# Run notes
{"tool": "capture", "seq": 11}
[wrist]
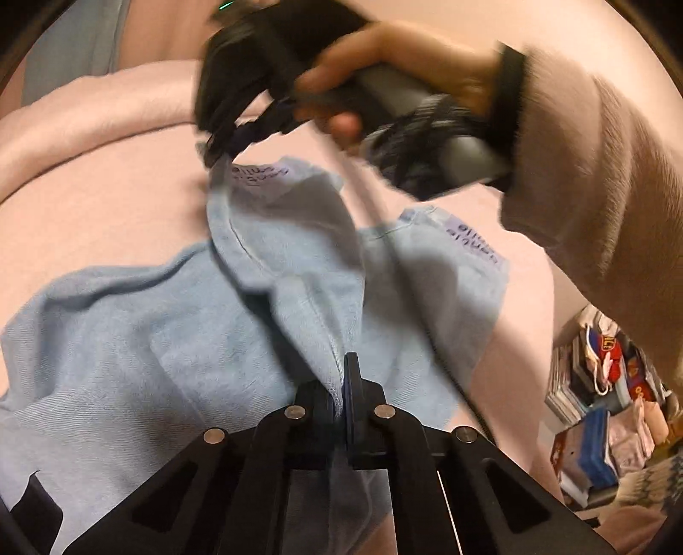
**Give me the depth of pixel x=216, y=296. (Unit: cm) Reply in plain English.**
The depth is 15.0 centimeters.

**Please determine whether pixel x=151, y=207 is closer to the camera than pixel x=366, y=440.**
Nope

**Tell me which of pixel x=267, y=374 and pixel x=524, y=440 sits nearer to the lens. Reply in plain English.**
pixel x=267, y=374

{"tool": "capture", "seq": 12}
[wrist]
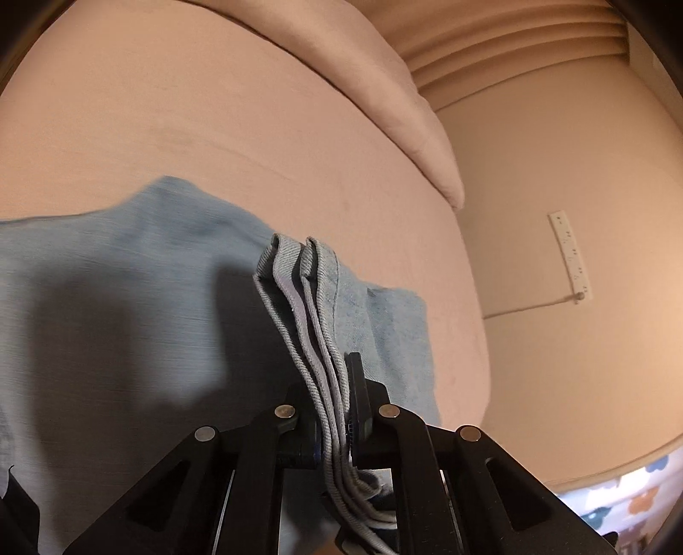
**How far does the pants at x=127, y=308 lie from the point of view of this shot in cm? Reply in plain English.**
About 9.9 centimeters.

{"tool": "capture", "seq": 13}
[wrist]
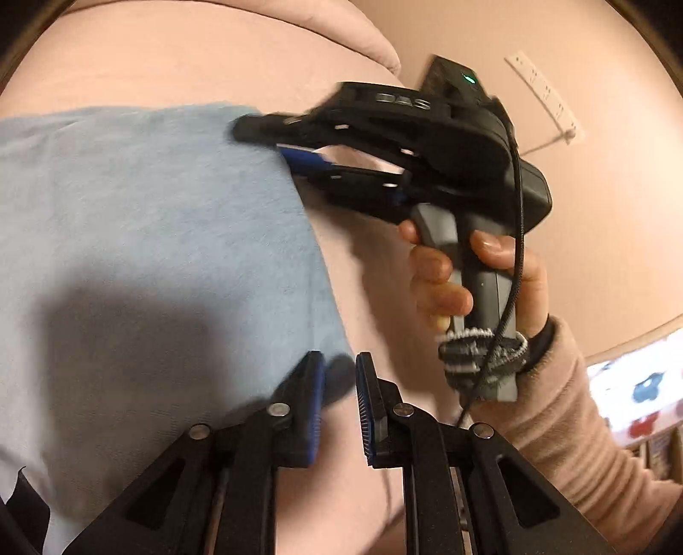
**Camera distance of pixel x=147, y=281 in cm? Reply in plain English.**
Depth: 8.5 centimeters.

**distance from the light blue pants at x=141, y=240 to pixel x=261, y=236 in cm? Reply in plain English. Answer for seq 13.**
I'd say 5.8 centimeters.

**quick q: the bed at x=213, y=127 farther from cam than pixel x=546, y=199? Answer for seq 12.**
Nope

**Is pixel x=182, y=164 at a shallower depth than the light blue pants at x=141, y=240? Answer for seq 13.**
Nope

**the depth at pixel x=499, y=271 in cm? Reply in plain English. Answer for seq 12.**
Estimated at 99.0 centimeters.

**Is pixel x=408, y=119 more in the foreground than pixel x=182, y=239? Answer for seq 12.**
Nope

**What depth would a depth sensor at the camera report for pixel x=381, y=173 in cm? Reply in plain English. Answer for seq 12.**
It's 41.0 centimeters away.

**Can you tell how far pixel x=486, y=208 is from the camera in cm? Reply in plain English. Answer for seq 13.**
About 11.6 centimeters.

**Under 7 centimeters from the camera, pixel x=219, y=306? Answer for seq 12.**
Nope

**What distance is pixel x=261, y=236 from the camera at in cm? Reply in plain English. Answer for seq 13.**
Somewhere near 12.4 centimeters.

